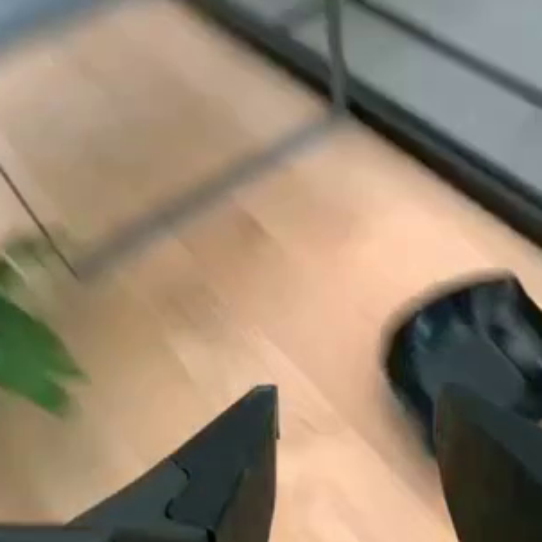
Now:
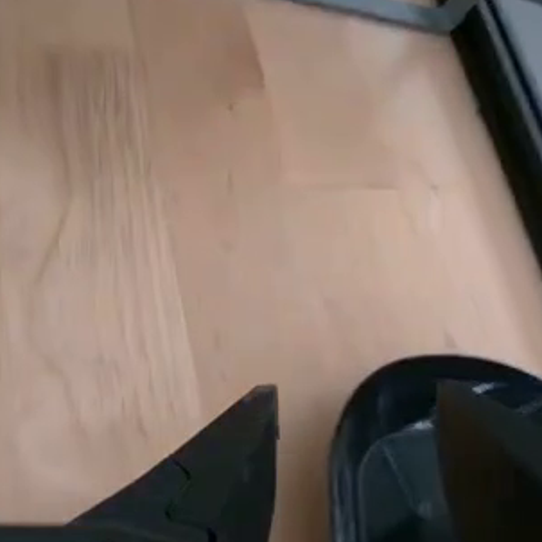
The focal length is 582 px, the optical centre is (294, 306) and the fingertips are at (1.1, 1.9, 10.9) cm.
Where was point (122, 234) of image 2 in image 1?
[242, 343]
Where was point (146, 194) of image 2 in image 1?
[242, 321]
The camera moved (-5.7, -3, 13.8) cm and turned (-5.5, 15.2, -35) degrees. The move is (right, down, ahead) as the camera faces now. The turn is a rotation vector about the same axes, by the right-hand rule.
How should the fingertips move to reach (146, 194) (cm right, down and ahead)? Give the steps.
Same point in image 1: (242, 321)
Lens distortion: small
Without the rotation = (242, 321) rotated by (5.5, -15.2, 35) degrees = (106, 185)
Shift in x = 106 - 146 = -40 px
Pixels from centre = 106 - 294 = -188 px
Depth = (focal length * move right - pixels from centre * move ahead) / shift = (582 * (-5.7) - (-188) * 13.8) / (-40) = (-3317.4 - (-2594.4)) / (-40) = -723 / (-40) = 18.1 cm
Right of the camera = (x - centre x) * depth / focal length = (146 - 294) * 18.1 / 582 = -4.6 cm
Down from the camera = (y - centre y) * depth / focal length = (194 - 306) * 18.1 / 582 = -3.5 cm
From the fingertips = (right, down, depth) - fingertips = (-4.6, -3.5, 18.1) - (1.1, 1.9, 10.9) = (-5.7, -5.4, 7.2) cm
If I closed now, would that point be between the fingertips? no
